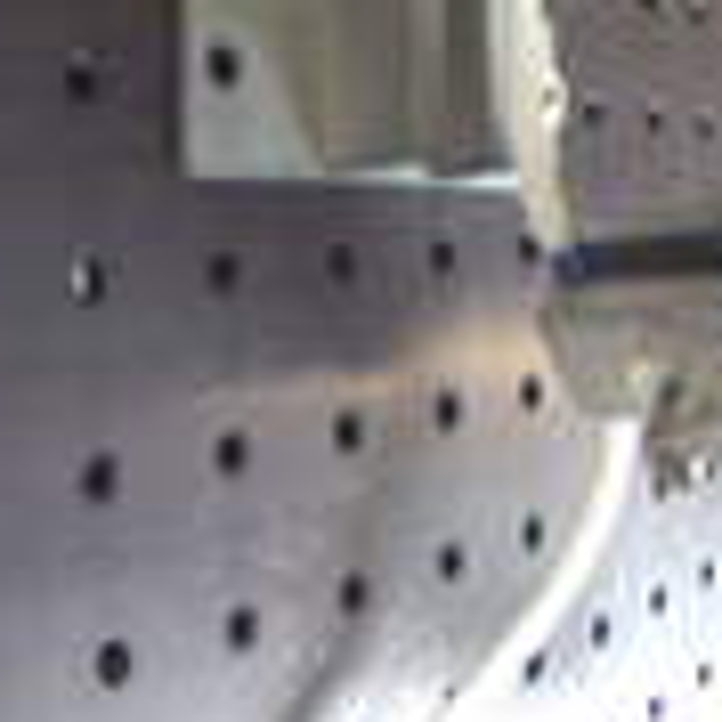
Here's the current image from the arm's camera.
Quick sanity check: the fixture at (336, 52) more than 20 cm out from the camera? Yes or no?
No.

Depth estimate for point (190, 523), please. A rough figure will do.
Estimated at 14 cm.

Is point (369, 434) nearer than 6.6 cm to the camera or not? Yes or no?
No.

Where along the depth axis is point (369, 133), counting from the camera? A rough figure will do.
Roughly 14 cm from the viewpoint.

how far away is point (263, 150) from the camera in this shot
A rough figure will do.
The depth is 14 cm.

